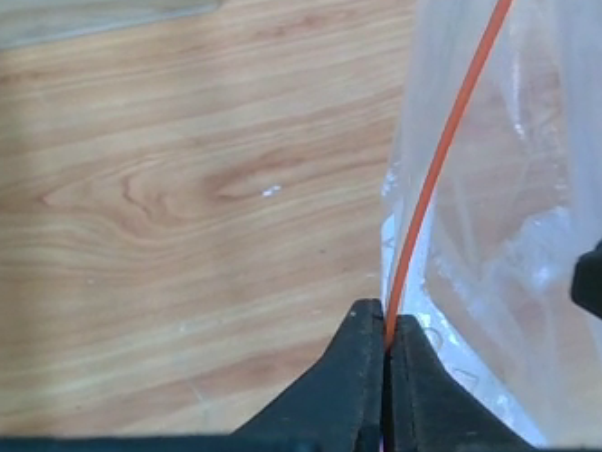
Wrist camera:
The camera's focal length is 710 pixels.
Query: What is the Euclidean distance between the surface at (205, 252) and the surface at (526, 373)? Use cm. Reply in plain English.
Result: Straight-line distance, the surface at (205, 252) to the surface at (526, 373): 16.9 centimeters.
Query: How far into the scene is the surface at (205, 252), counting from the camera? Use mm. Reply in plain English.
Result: In camera coordinates, the surface at (205, 252) has a depth of 355 millimeters.
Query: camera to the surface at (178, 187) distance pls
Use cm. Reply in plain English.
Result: The surface at (178, 187) is at a depth of 36.4 centimeters.
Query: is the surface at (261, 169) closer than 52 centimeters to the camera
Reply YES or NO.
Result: YES
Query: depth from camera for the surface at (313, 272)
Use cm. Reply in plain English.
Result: The surface at (313, 272) appears at a camera distance of 35.1 centimeters.
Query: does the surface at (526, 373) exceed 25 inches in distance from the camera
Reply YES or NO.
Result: NO
